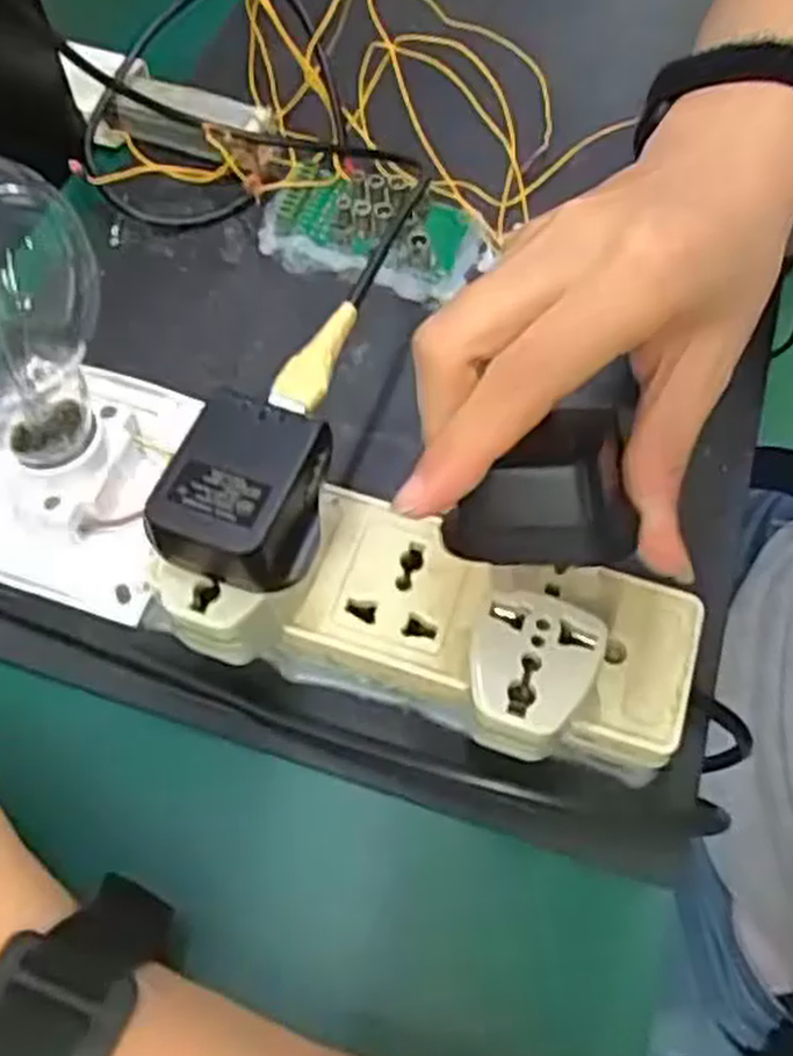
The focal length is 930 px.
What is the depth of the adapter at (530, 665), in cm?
26.1
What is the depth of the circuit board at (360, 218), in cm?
39.5
